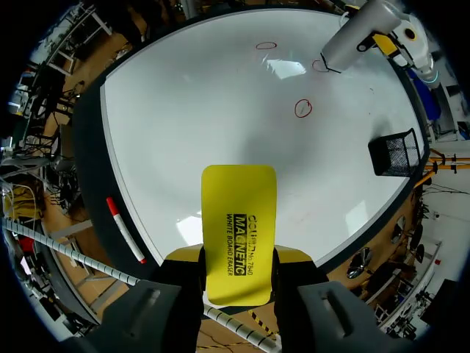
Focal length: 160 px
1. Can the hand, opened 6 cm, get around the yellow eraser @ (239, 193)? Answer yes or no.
Yes
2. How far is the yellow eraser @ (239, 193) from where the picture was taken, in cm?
I'd say 9.2 cm.
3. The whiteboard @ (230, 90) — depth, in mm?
Roughly 220 mm from the viewpoint.
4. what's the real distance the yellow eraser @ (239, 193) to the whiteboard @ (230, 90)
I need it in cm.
Best guess: 20.0 cm.
